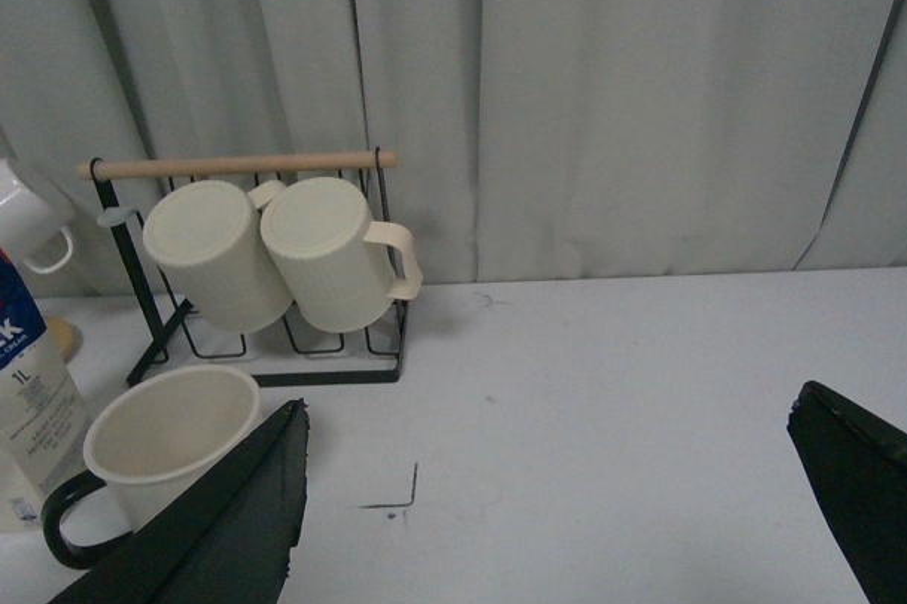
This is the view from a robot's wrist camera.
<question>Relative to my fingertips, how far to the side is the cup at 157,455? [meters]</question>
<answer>left: 0.213</answer>
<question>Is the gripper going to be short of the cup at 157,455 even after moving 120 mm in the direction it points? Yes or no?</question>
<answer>yes</answer>
